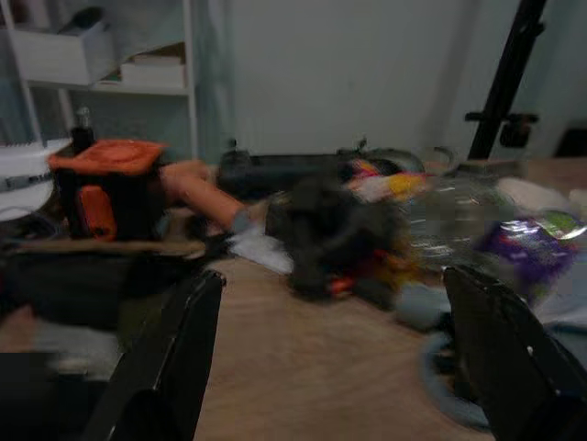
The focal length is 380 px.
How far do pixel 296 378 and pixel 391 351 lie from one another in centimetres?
6.7

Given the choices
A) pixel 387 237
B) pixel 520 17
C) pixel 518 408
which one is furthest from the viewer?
pixel 520 17

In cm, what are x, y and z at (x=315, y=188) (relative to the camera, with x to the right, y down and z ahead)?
(1.5, -2.3, 28.6)

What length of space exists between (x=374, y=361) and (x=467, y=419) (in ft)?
0.195

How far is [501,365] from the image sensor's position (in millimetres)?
77

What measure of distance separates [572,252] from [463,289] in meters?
0.196

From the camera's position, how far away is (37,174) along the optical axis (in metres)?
0.430

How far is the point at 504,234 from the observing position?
0.277 m

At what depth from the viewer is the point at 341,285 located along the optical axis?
0.930ft

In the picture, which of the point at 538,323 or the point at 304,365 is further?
the point at 304,365

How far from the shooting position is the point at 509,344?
7.4 centimetres

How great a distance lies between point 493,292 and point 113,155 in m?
0.299

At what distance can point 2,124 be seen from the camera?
1006 millimetres

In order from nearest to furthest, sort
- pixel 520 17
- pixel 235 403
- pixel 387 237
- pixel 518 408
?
pixel 518 408, pixel 235 403, pixel 387 237, pixel 520 17

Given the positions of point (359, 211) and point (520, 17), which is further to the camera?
point (520, 17)

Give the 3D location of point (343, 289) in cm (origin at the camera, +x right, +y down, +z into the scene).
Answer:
(3.5, 5.4, 28.6)

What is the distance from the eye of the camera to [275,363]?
23.3 cm

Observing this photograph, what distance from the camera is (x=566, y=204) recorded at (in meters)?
0.350

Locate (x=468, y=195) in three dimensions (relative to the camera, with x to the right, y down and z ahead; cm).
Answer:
(12.6, -1.8, 27.5)

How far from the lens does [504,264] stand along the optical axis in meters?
0.264

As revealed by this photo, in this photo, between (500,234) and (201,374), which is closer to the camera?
(201,374)

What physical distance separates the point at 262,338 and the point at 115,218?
16.1 centimetres

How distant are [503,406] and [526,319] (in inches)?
0.71
